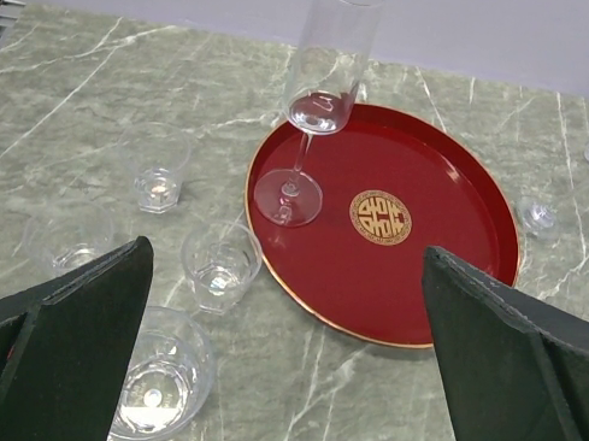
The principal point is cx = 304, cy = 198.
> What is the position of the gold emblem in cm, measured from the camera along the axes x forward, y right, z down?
(51.8, 8.3, 2.0)
